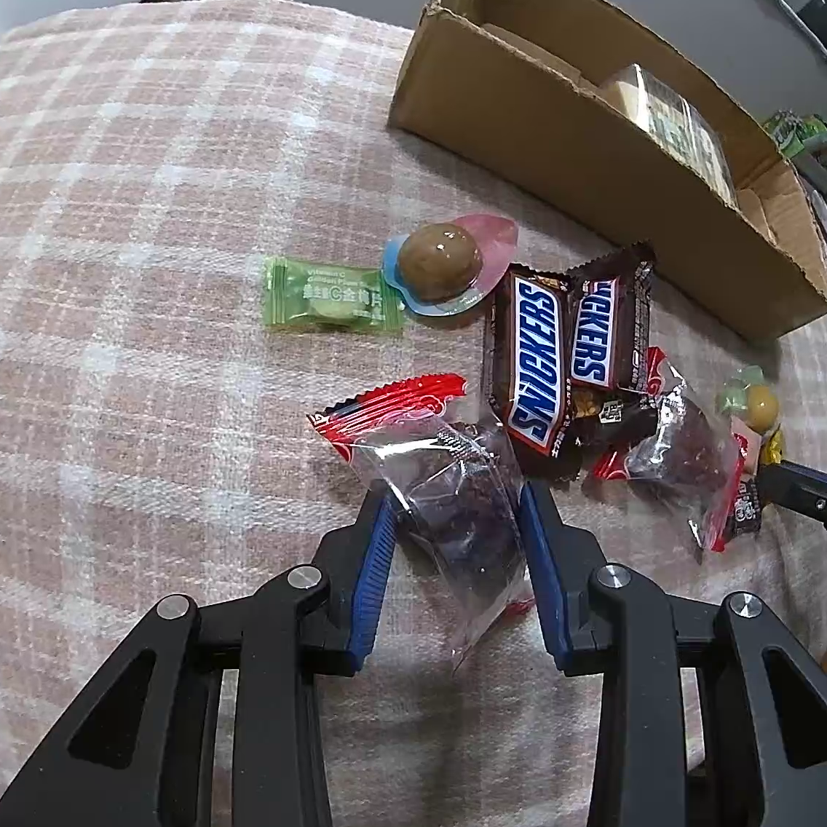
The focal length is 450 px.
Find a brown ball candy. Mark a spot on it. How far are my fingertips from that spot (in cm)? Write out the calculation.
Where the fingertips would meet: at (457, 493), depth ~ 13.1 cm
Brown ball candy: at (440, 259), depth ~ 14.4 cm
Ahead = object depth - fingertip depth = 14.4 - 13.1 = 1.3 cm
Right of the fingertips ~ -0.6 cm
Down from the fingertips ~ -7.3 cm
Straight-line distance = sqrt(ahead**2 + right**2 + down**2) = sqrt(1.3**2 + (-0.6)**2 + (-7.3)**2) = 7.4 cm
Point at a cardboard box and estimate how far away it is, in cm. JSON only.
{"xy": [509, 55], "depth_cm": 13.0}
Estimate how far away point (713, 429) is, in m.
0.154
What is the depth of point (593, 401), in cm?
14.7
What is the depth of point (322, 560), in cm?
8.4
